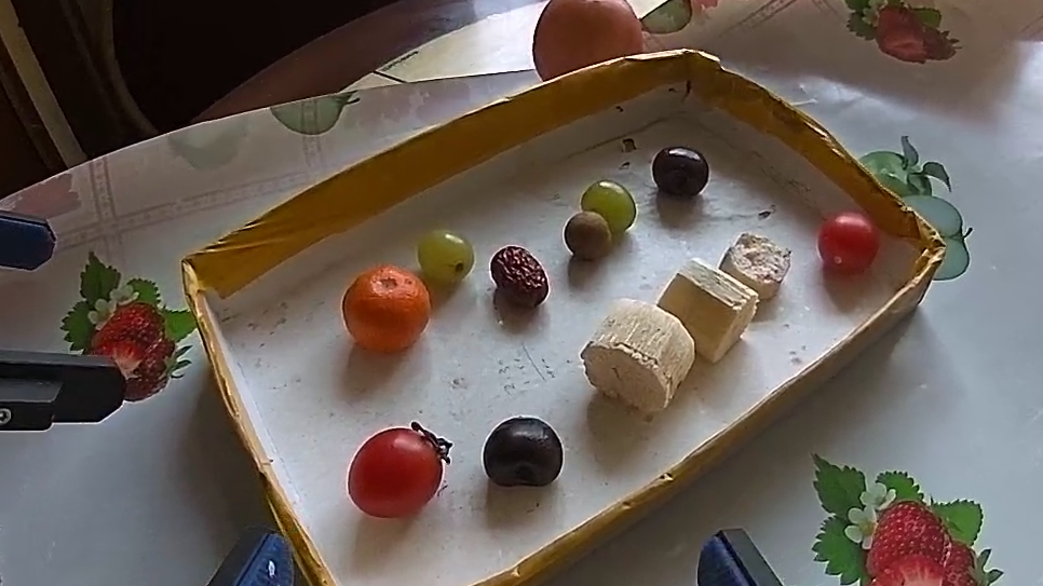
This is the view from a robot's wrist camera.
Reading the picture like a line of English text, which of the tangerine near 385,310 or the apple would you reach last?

the apple

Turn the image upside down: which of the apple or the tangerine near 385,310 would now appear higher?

the tangerine

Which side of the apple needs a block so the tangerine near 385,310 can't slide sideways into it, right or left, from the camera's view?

left

